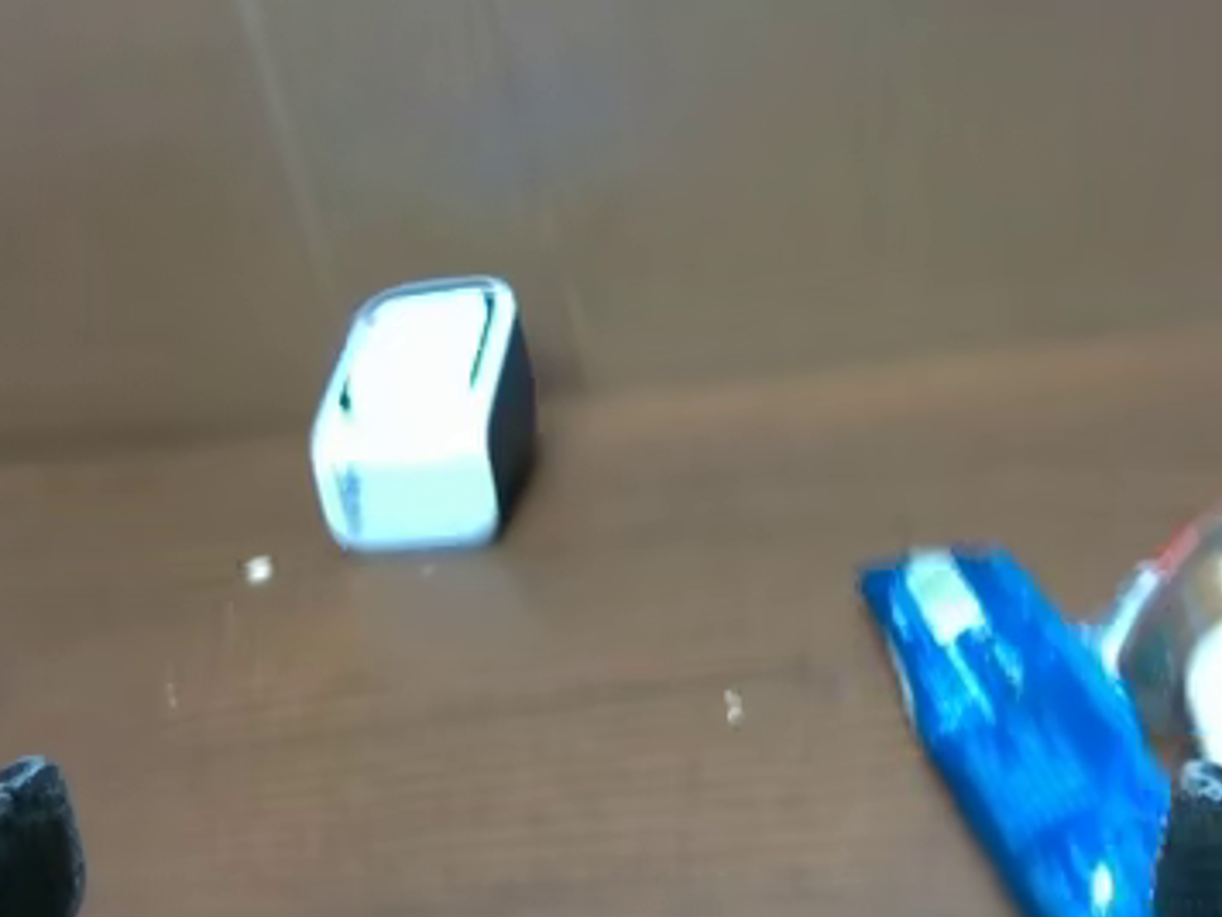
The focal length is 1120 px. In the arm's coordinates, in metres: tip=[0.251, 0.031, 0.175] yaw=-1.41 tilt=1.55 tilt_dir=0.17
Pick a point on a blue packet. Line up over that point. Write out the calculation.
Blue packet: pixel (1014, 698)
Where the gripper would land: below the picture
Offset right in the picture ≈ 0.085 m
Offset up in the picture ≈ 0.186 m
Picture right, in the arm's axes = (cos(yaw), sin(yaw)) = (cos(-1.41), sin(-1.41)) = (0.160, -0.987)
Picture up, in the arm's axes = (-sin(yaw), cos(yaw)) = (0.987, 0.160)
Move = offset right × picture right + offset up × picture up = 0.085 × (0.160, -0.987) + 0.186 × (0.987, 0.160) = (0.197, -0.054) m
Target = tip + move = (0.251, 0.031) + (0.197, -0.054) = (0.448, -0.023) m
Distance to move = √(0.197² + (-0.054)²) = 0.204 m
Lined up already (within 0.02 m)? 0.204 ≥ 0.02, so no
